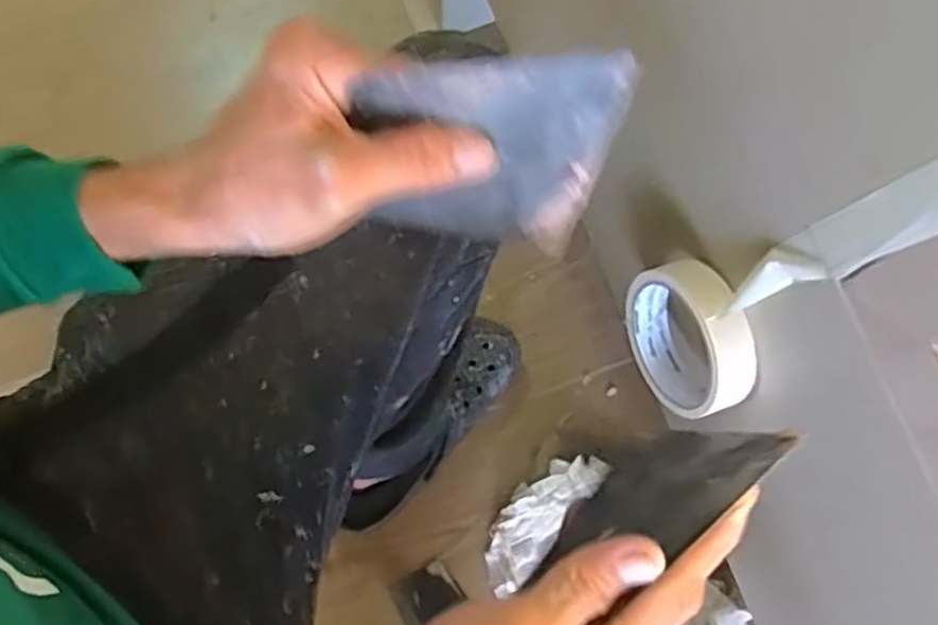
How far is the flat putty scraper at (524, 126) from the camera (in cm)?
32.4
